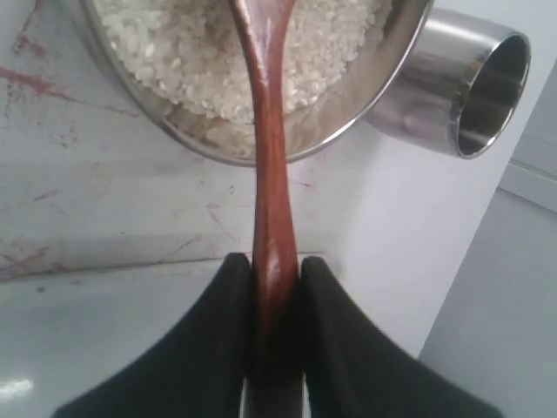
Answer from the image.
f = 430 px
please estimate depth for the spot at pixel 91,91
About 0.167 meters.
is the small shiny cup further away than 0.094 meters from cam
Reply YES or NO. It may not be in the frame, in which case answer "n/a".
YES.
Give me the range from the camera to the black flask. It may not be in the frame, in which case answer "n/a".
n/a
